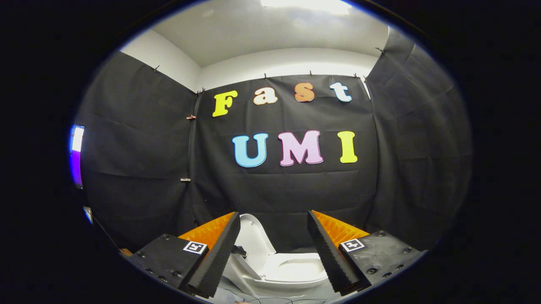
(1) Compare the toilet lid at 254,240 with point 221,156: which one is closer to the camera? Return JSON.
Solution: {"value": "toilet lid at 254,240"}
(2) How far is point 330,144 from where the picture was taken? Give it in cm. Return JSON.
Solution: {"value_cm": 113.4}
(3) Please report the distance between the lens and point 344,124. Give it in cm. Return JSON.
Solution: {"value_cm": 117.9}
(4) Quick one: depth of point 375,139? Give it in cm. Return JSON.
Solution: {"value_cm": 110.4}
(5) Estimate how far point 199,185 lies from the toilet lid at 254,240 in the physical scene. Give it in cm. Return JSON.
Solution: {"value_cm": 79.0}
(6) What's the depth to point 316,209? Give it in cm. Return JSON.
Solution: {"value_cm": 102.2}
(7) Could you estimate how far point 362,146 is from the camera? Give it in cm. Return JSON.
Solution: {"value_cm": 110.3}
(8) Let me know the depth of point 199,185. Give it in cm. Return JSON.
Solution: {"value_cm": 110.0}
